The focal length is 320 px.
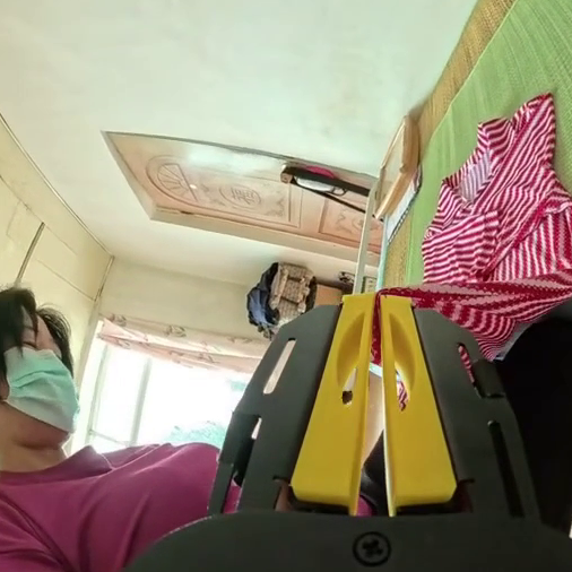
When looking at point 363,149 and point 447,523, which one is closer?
point 447,523

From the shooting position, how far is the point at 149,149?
6.462 feet

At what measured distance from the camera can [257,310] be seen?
2.899 meters

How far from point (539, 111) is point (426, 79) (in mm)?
892

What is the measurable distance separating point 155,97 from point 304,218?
132.0 cm

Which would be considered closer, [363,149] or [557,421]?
[557,421]

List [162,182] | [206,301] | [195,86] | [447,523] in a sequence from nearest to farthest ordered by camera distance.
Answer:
[447,523]
[195,86]
[162,182]
[206,301]

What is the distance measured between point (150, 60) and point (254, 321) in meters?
2.293

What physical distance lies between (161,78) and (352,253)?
6.292 ft

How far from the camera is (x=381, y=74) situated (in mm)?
1097

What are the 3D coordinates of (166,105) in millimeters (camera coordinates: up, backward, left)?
(951, -1561, 690)

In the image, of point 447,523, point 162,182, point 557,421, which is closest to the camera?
point 447,523

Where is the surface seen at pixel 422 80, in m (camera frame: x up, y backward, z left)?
(0.843, -1.054, -0.491)

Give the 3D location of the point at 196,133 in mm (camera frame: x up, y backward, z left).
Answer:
(860, -1741, 553)

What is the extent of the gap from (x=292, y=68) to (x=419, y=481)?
149.6 centimetres

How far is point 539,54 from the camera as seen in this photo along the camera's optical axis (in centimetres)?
38.0

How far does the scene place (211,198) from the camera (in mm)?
2422

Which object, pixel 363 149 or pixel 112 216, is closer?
pixel 363 149

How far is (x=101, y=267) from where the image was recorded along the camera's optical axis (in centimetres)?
379.5

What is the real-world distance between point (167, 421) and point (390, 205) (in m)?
3.511

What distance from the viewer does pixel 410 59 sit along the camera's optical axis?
3.231 ft

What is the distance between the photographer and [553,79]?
33.5 centimetres

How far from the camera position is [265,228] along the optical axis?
8.870ft
